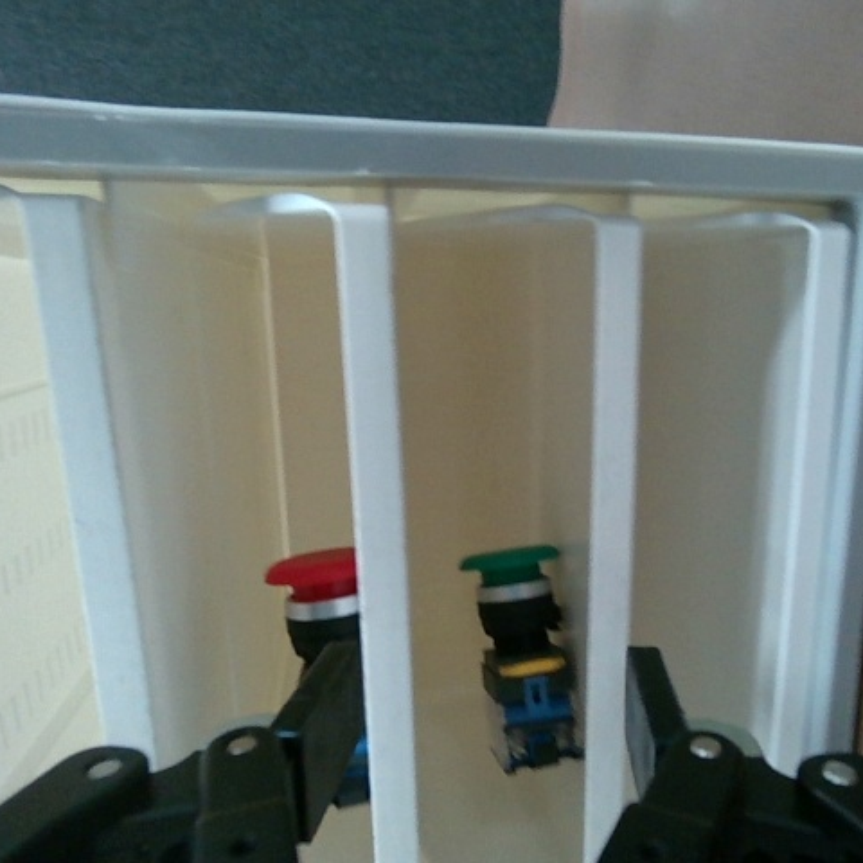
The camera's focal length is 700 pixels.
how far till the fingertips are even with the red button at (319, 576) 8.1 cm
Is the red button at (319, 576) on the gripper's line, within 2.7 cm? nope
